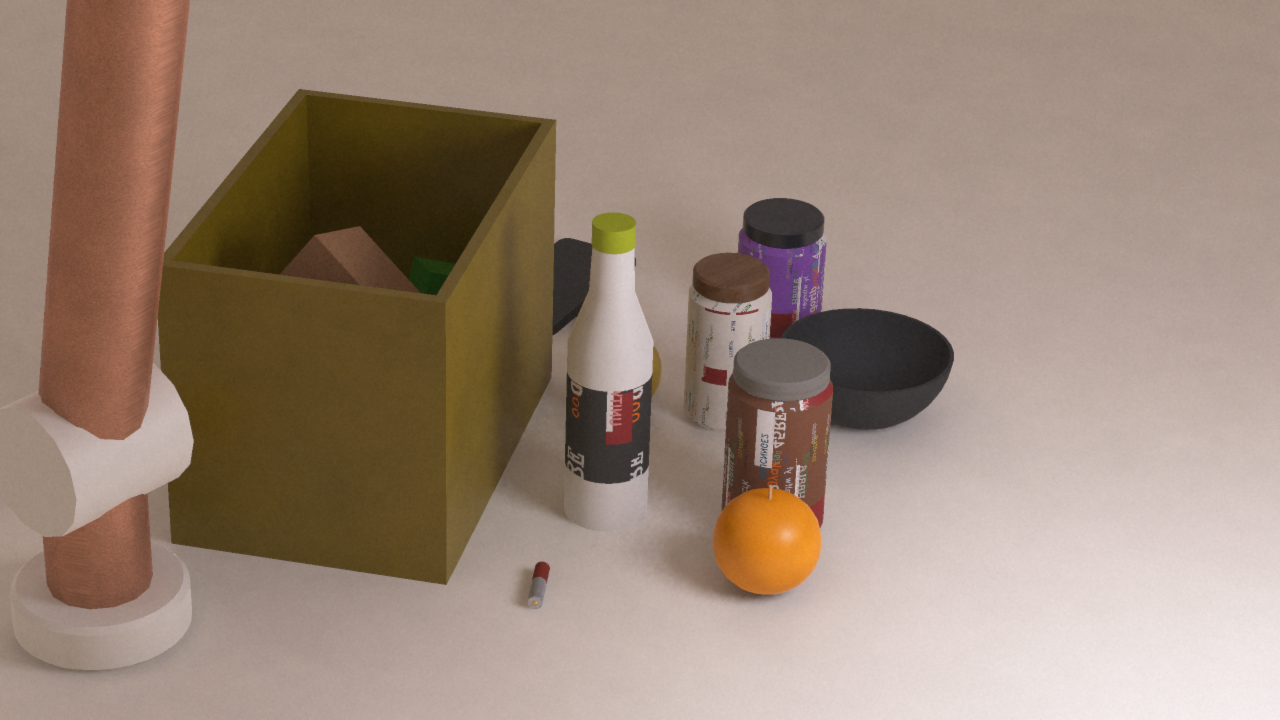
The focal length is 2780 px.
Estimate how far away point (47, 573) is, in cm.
182.5
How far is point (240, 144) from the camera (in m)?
2.523
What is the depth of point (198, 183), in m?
2.450
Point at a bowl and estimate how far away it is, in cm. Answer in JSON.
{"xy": [877, 364], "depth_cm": 217.0}
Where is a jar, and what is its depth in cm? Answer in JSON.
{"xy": [778, 421], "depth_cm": 191.0}
